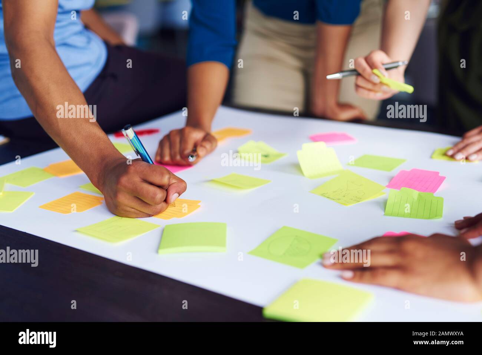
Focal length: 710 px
How long is the orange sticky note @ 73,203 physically? Give it in centimetres. Tell me briefly.
Best guess, 8.5 cm.
Can you estimate how long the green sticky note @ 317,303 is? Give it in centimetres. Tell me briefly.
11.1 cm or so.
How far is the pink sticky note @ 417,180 located from the sticky note with pie chart drawing @ 294,247? Give it in centimetres. Tell me briefly.
Straight line: 25.4 cm.
Compute the real length of the sticky note with pie chart drawing @ 294,247. Give it in centimetres. Answer in a sentence.
It comes to about 10.0 cm.
I'd like to know which is nearer the camera: the pink sticky note @ 417,180 or the sticky note with pie chart drawing @ 294,247. Answer in a sentence.
The sticky note with pie chart drawing sits closer.
